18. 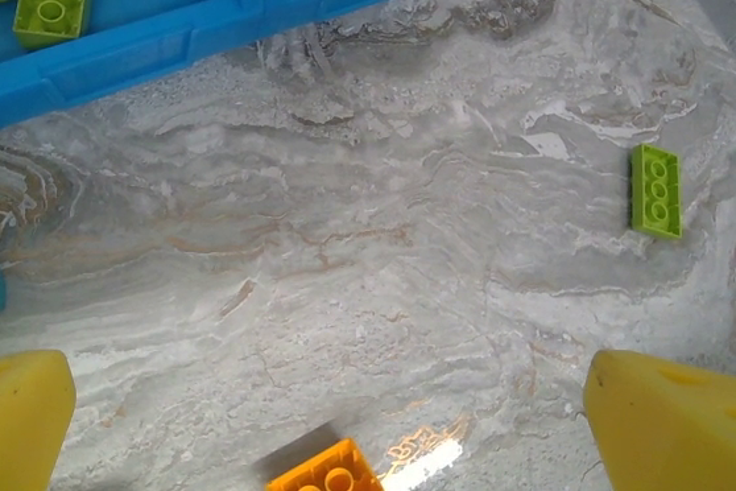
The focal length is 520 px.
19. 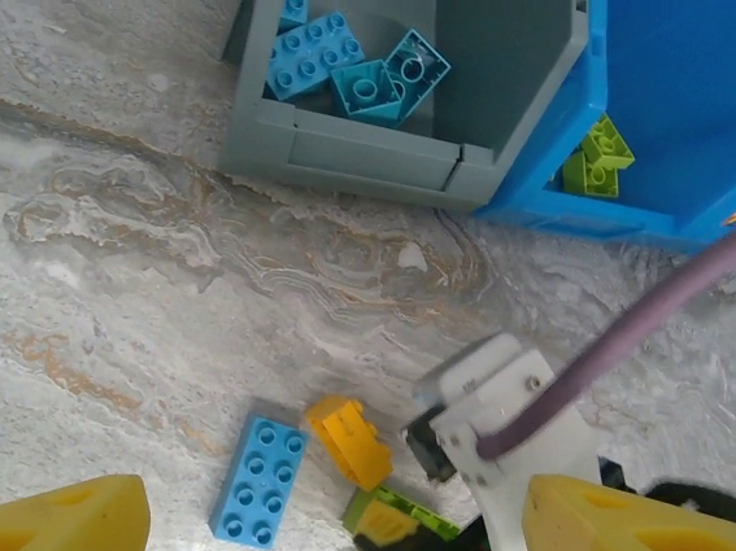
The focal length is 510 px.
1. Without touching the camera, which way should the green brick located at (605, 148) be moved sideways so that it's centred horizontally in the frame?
Left.
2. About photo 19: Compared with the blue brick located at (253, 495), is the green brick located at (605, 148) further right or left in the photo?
Right.
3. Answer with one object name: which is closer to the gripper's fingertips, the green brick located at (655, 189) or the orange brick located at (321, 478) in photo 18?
The orange brick.
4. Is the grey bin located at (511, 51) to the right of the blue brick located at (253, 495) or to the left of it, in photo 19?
Right.
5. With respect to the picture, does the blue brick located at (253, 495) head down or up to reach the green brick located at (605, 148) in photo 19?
Up.
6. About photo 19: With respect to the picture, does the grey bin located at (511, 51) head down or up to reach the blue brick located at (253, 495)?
Down.
